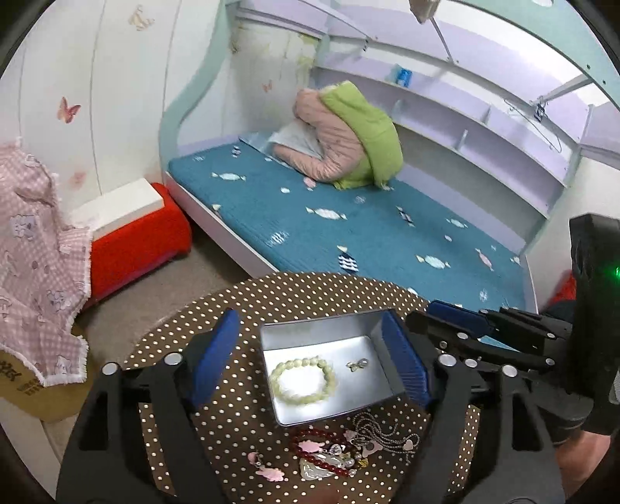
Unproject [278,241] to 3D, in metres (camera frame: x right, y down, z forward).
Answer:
(-0.108, -0.027, 0.807)

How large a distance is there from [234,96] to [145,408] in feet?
4.904

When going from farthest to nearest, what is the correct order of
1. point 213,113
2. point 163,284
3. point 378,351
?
point 213,113 → point 163,284 → point 378,351

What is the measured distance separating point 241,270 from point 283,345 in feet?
3.347

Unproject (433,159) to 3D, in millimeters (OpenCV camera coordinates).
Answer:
(791, -579, 1297)

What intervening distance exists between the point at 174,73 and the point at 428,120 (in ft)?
4.774

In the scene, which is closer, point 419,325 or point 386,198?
point 419,325

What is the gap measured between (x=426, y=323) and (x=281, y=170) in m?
1.192

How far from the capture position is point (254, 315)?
27.9 cm

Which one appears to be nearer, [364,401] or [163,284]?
[364,401]

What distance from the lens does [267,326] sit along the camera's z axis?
0.201 metres

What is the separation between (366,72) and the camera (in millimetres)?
1261

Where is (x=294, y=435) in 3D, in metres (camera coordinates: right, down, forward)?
(-0.016, 0.183, 0.182)

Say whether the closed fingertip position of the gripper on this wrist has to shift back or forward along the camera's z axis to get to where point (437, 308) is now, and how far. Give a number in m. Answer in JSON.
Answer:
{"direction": "forward", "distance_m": 0.036}

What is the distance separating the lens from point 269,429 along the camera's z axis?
7.19 inches

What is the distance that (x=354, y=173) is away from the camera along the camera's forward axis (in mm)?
1159

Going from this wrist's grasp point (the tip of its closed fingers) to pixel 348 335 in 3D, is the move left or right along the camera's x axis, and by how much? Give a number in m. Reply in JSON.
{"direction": "right", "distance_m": 0.046}

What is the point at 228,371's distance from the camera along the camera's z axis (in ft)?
0.718

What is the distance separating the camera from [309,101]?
1084 mm

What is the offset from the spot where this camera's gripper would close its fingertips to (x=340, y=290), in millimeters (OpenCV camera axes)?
(45, 23, 208)

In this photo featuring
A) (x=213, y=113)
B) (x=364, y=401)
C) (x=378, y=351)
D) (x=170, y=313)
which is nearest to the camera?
(x=364, y=401)

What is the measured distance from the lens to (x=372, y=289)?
0.350 meters

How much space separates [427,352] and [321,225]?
2.808 ft

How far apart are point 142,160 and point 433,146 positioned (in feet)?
5.543

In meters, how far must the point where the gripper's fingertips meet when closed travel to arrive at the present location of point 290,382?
0.141

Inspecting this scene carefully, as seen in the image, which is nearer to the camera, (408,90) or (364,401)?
(364,401)

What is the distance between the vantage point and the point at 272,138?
121.9 centimetres
